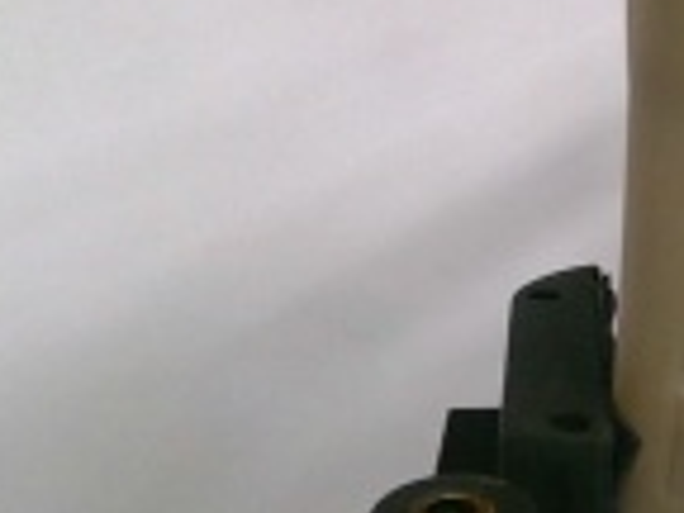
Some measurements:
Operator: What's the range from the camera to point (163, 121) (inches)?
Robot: About 11.1 in from the camera.
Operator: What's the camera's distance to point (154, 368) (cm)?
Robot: Maybe 23.4 cm.
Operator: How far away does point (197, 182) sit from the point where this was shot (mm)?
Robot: Approximately 271 mm.
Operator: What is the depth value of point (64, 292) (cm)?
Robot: It's 24.1 cm away.
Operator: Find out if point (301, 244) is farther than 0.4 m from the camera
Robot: No
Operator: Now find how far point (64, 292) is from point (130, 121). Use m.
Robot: It comes to 0.056 m.
